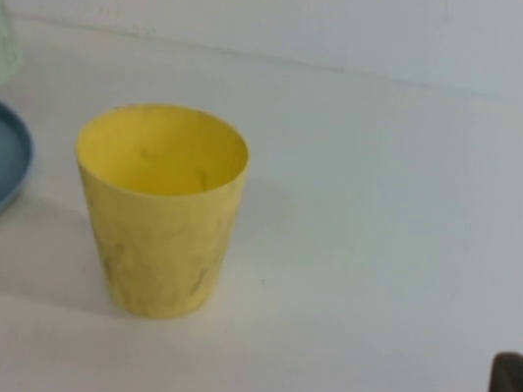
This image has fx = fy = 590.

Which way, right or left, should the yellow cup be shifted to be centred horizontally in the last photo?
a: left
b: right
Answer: b
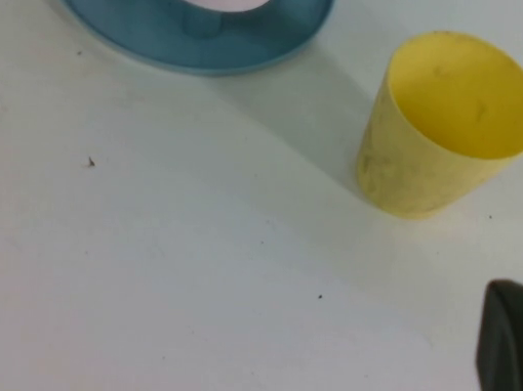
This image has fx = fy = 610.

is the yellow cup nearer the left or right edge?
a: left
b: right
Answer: b
